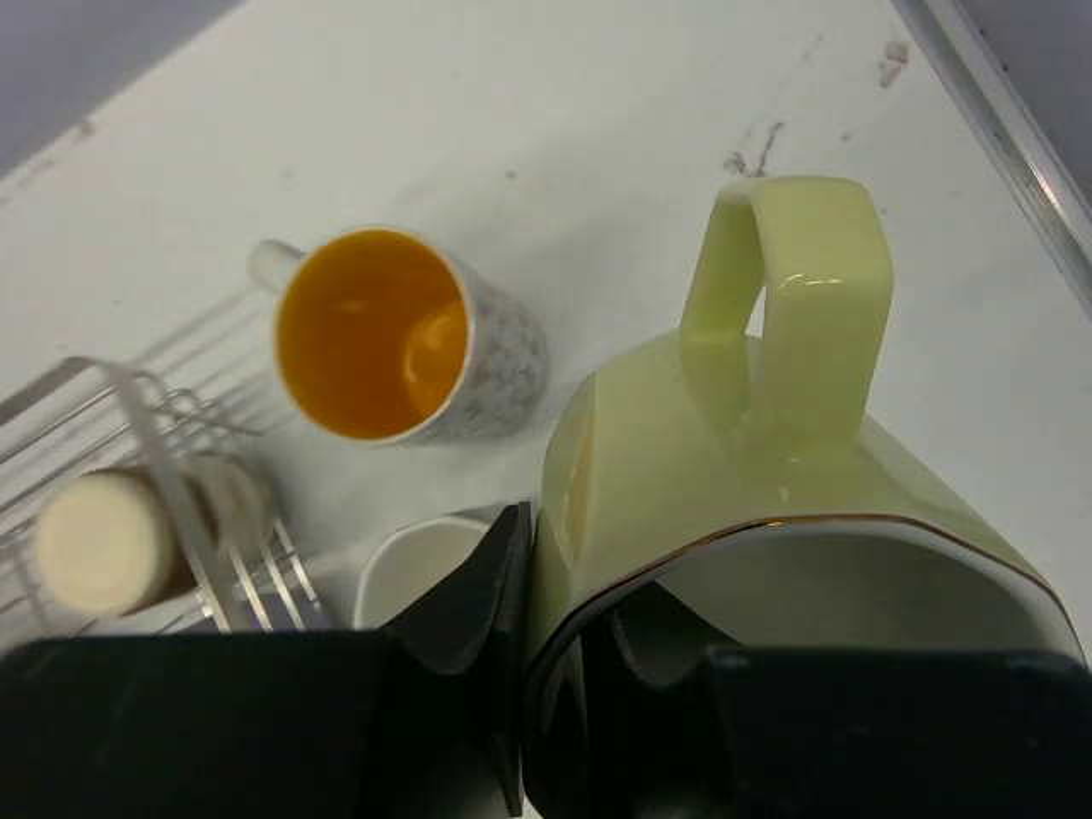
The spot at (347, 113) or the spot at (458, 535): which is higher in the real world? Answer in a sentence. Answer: It's the spot at (458, 535).
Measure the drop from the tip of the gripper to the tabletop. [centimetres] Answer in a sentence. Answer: The drop is 21.0 centimetres.
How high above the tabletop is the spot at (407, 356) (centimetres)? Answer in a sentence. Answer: Its height is 2.2 centimetres.
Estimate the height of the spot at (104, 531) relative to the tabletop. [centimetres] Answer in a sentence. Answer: Its height is 11.4 centimetres.
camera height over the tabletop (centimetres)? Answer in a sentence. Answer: The camera is at 35.6 centimetres.
